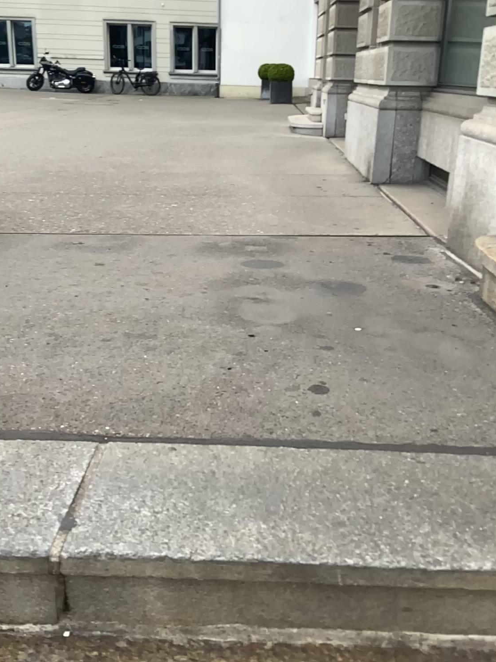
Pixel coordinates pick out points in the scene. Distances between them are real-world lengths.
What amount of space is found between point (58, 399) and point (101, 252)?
174cm

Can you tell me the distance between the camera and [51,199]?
4.80 meters

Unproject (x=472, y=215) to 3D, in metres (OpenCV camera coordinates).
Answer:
(0.88, -0.45, 2.72)

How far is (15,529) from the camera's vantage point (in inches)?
45.2

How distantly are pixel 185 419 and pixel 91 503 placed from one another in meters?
0.35

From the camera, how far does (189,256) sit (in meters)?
3.15

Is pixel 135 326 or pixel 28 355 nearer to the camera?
pixel 28 355

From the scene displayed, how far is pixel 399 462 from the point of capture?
53.9 inches

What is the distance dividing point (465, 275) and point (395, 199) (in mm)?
2192

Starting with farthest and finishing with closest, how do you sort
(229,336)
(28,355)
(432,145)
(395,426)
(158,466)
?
(432,145)
(229,336)
(28,355)
(395,426)
(158,466)

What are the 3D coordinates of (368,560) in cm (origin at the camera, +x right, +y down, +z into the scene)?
(19, 35, 110)

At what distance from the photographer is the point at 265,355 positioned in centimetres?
189

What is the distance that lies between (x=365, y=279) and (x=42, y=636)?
1912 millimetres

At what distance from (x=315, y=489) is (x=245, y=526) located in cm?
16

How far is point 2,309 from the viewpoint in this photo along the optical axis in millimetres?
2267

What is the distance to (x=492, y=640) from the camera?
1.16m

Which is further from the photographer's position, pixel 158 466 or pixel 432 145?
pixel 432 145

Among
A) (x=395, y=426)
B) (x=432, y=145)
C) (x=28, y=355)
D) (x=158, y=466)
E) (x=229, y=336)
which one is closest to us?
(x=158, y=466)

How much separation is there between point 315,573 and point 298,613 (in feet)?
0.27

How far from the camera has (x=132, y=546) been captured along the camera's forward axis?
44.2 inches

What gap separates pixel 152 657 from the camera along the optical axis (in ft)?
3.71

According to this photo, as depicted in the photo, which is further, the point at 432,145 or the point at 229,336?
the point at 432,145

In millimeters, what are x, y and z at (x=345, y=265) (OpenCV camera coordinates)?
(416, -277, 2980)
